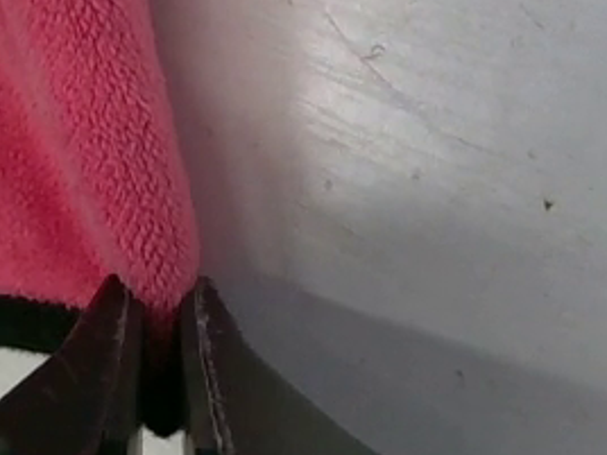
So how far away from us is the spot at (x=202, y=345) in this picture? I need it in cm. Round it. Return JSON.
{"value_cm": 11}
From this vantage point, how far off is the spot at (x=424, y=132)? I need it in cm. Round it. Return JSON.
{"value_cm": 13}
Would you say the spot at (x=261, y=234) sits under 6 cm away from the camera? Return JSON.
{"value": false}
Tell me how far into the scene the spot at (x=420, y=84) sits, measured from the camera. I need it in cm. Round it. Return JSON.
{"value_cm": 13}
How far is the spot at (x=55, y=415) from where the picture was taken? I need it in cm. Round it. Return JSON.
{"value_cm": 9}
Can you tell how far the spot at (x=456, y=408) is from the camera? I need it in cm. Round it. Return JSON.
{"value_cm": 14}
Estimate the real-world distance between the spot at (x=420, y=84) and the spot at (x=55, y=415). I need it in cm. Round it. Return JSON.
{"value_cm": 7}
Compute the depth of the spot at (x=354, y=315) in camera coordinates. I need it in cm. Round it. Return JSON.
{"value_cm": 15}
